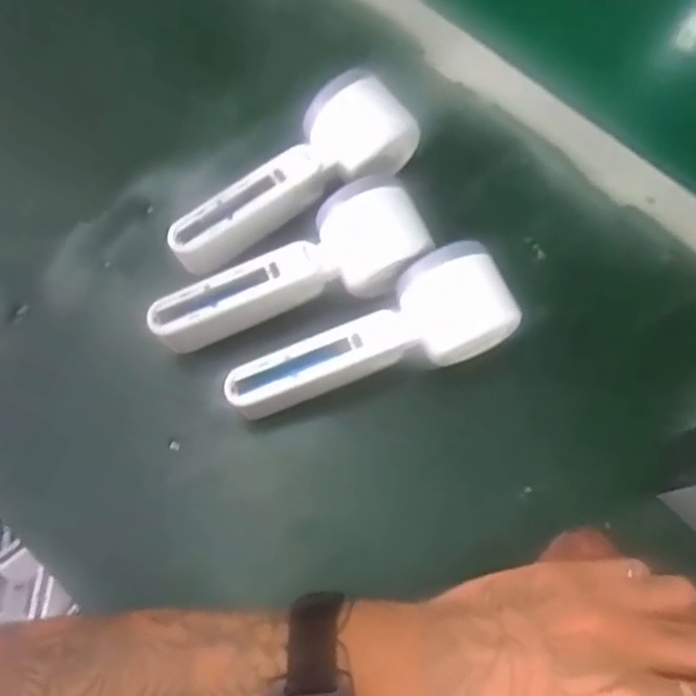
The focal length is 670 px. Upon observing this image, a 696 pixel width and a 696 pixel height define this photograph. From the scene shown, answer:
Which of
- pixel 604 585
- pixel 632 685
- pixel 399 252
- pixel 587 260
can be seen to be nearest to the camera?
pixel 632 685

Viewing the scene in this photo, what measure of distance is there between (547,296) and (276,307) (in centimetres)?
16.7

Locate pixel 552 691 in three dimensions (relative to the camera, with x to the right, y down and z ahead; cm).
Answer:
(7.8, 13.2, 25.9)

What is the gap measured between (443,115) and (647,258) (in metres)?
0.160

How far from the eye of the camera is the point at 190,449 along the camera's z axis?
39.2cm

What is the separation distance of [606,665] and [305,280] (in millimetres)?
240

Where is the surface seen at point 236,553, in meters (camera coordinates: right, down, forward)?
(-0.062, 0.115, 0.375)

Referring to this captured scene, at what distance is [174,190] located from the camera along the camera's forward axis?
44.6cm

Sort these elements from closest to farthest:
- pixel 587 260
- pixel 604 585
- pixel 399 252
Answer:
1. pixel 604 585
2. pixel 399 252
3. pixel 587 260

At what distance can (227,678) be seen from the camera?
0.936 feet

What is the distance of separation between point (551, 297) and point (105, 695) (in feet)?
1.038

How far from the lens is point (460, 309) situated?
376mm

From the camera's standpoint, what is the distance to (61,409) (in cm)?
39.3

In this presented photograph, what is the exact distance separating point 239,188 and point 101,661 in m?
0.257

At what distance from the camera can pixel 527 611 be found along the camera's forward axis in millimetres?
288

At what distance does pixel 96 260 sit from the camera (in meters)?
0.419

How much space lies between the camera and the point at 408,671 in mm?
281

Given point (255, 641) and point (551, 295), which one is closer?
point (255, 641)

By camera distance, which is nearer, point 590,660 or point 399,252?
point 590,660

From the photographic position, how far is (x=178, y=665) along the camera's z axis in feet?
0.951

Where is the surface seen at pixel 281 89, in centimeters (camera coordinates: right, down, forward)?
(-4.8, -18.7, 48.3)

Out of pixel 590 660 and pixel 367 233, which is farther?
pixel 367 233
